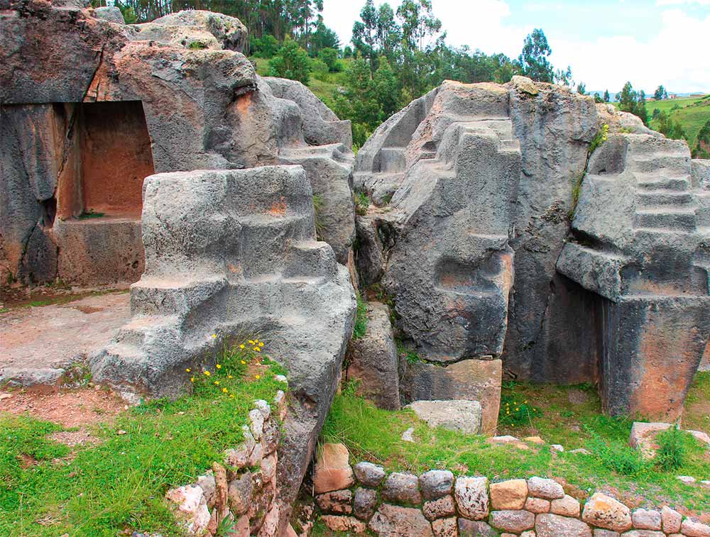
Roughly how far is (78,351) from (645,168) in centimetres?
659

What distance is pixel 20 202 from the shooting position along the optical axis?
5.79 m

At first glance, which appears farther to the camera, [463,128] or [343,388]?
[463,128]

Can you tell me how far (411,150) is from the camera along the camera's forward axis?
9266mm

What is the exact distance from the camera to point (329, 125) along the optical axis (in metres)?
8.12

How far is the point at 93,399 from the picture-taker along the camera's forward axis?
12.0 feet

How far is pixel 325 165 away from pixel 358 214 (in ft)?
3.91

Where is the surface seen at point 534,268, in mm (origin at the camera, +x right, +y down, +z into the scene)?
(2461, 0, 8812)

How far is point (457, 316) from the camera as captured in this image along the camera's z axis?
7.27 metres

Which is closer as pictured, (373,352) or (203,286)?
(203,286)

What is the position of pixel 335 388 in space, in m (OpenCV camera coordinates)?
(-0.15, 0.93, 5.02)

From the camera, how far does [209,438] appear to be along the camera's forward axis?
11.2ft

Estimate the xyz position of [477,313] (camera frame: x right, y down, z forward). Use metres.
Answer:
(1.37, 0.51, 7.23)

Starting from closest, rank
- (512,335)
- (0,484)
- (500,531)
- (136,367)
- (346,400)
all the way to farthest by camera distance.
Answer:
(0,484), (136,367), (500,531), (346,400), (512,335)

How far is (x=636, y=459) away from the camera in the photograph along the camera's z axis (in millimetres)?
5156

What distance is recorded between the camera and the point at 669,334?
744 cm

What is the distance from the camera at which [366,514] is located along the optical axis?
4.82m

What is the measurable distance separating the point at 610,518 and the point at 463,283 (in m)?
3.27

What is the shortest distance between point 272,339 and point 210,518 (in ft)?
5.63

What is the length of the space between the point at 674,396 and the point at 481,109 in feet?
14.2

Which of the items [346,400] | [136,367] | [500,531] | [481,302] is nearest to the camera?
[136,367]

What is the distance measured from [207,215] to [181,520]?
210 centimetres

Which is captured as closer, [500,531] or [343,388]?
[500,531]
